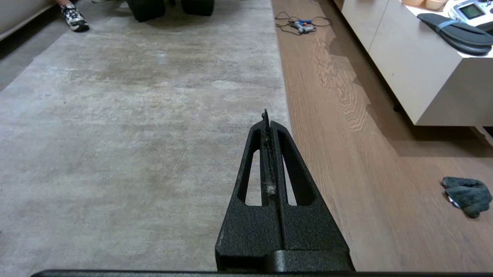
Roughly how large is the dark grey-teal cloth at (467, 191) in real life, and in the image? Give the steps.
Physical span ≈ 10.2 cm
Opposite edges: (456, 202), (479, 181)
Span in the image = √((479 − 456)² + (202 − 181)²) = 31 px
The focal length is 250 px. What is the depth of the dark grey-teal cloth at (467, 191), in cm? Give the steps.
Distance from the camera = focal length × physical span ÷ span in the image = 250 × 10.2 ÷ 31 = 82.3 cm
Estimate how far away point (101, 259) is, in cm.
73.5
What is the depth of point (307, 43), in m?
1.64
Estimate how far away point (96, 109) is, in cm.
115.1
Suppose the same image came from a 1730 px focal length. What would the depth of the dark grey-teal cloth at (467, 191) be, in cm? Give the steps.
Distance from the camera = focal length × physical span ÷ span in the image = 1730 × 10.2 ÷ 31 = 569.2 cm
